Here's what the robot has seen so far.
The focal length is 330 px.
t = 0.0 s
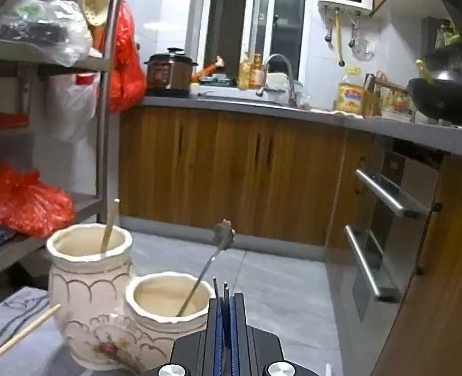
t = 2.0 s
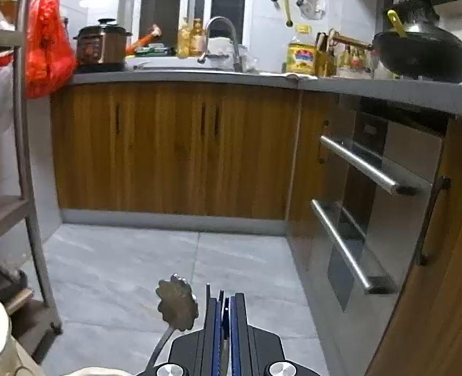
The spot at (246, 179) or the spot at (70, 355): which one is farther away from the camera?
spot at (246, 179)

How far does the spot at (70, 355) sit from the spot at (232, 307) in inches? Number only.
37.9

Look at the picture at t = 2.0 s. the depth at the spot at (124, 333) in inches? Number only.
36.9

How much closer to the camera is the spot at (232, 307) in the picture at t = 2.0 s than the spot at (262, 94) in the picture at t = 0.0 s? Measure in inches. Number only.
69.6

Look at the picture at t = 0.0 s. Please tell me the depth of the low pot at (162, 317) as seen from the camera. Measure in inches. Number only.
9.5

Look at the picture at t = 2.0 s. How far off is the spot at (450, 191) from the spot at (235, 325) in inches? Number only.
17.8

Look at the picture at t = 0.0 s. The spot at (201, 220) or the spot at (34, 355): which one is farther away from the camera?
spot at (201, 220)

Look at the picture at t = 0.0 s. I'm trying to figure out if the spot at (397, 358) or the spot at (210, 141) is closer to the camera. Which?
spot at (397, 358)

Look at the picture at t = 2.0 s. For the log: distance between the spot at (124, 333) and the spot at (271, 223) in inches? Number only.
36.5

